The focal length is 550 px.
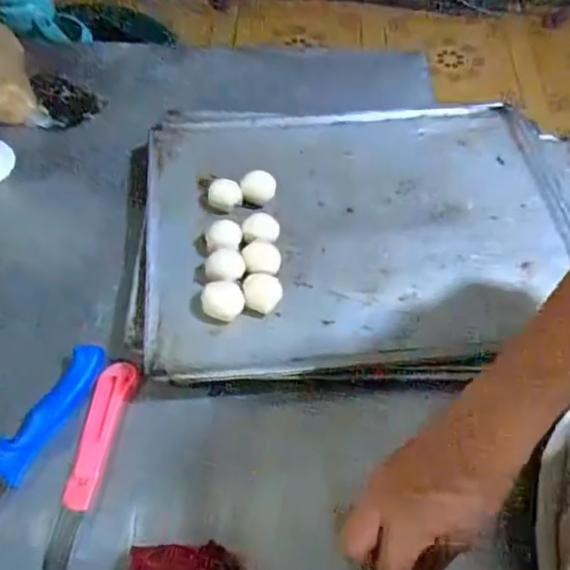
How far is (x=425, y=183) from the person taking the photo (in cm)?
62.5

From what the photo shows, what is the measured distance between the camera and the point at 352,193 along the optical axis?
0.615m

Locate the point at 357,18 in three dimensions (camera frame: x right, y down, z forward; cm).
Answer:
(29.4, -108.0, 221.0)

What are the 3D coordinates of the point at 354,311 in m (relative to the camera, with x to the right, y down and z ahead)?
(0.068, 0.026, 0.537)

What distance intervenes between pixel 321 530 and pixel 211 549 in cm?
11.6

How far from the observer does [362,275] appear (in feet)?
1.828

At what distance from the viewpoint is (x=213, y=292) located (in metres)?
0.522

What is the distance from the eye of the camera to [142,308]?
1.738ft

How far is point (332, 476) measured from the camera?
1.749 feet

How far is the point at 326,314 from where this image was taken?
533 mm

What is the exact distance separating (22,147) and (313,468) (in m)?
0.536

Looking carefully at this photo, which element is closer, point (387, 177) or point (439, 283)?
point (439, 283)

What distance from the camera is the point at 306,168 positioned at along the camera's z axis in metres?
0.623

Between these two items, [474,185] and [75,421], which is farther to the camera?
[474,185]

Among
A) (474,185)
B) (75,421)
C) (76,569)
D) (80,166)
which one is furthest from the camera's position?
(80,166)

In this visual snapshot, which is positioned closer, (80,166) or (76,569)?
(76,569)

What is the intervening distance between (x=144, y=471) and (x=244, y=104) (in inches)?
22.80

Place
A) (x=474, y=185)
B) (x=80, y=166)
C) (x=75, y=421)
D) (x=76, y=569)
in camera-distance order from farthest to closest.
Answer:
(x=80, y=166) > (x=474, y=185) > (x=75, y=421) > (x=76, y=569)

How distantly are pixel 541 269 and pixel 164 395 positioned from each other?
401 mm

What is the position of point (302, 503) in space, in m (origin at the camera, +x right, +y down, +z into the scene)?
(0.017, 0.211, 0.528)

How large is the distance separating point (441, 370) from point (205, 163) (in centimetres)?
34.3

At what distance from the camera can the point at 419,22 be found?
1889 millimetres

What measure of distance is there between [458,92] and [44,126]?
1.826 meters
